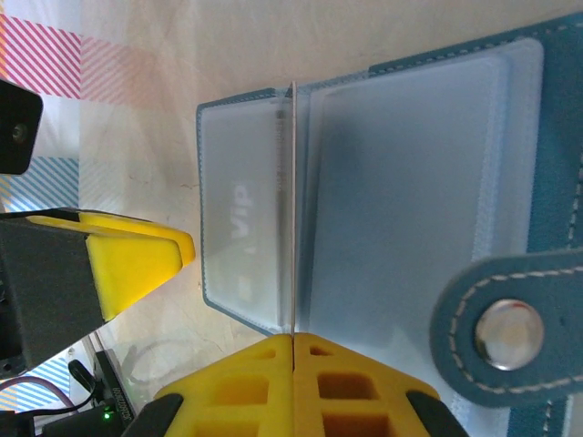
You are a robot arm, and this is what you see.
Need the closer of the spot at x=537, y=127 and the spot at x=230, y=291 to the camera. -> spot at x=537, y=127
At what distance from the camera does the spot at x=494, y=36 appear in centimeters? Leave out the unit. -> 8.6
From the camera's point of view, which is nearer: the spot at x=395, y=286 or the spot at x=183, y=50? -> spot at x=395, y=286
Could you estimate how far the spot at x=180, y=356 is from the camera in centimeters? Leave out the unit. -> 24.2
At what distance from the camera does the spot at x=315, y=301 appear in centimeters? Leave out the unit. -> 12.7
